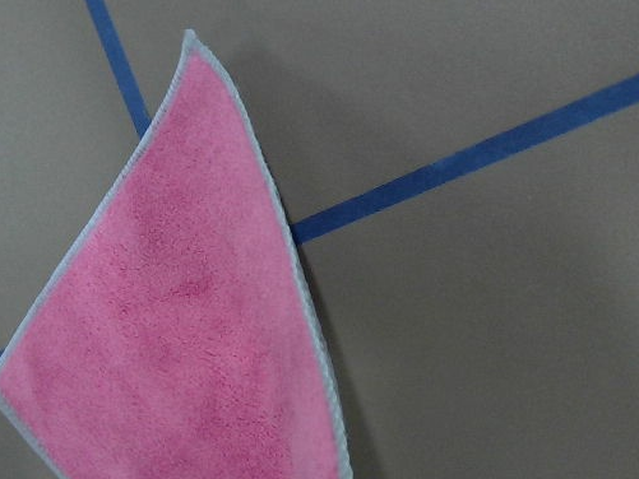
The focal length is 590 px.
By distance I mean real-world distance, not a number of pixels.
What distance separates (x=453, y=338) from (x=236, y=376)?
0.343ft

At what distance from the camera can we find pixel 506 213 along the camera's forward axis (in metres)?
0.246

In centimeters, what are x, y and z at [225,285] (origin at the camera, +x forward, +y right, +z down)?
(28.2, -4.5, 2.2)

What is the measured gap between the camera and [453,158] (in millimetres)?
251

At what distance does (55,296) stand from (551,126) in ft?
0.855

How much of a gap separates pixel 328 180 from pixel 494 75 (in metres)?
0.082

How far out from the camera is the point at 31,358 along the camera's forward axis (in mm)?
325

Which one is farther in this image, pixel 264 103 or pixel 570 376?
pixel 264 103

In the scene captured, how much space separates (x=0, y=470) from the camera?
1.117ft

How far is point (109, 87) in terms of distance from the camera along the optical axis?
301mm

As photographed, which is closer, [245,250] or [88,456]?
[245,250]

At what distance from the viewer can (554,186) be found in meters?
0.240

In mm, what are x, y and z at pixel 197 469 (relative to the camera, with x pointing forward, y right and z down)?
(291, -61, 116)

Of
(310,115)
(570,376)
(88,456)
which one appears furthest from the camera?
(88,456)

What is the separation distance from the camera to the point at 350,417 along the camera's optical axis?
272 millimetres

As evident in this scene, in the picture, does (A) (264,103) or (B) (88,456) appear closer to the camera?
(A) (264,103)

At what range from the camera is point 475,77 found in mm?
247

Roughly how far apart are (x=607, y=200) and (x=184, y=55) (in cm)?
19.9

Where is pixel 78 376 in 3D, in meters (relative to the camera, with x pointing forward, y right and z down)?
(0.313, -0.130, 0.074)

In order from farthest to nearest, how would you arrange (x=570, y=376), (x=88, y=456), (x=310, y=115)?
(x=88, y=456) > (x=310, y=115) > (x=570, y=376)

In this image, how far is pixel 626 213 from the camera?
233mm

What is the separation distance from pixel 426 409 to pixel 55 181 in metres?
0.225

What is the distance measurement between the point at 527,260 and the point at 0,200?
0.280m
